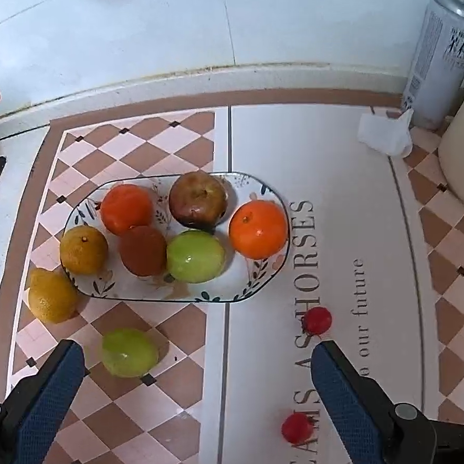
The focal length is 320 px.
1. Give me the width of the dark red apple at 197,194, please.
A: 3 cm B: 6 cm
B
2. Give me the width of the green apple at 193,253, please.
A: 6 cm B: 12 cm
A
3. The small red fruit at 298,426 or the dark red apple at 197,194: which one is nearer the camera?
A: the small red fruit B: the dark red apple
A
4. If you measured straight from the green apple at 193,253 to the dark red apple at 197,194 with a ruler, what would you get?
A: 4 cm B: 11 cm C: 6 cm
C
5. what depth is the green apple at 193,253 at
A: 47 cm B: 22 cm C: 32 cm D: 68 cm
C
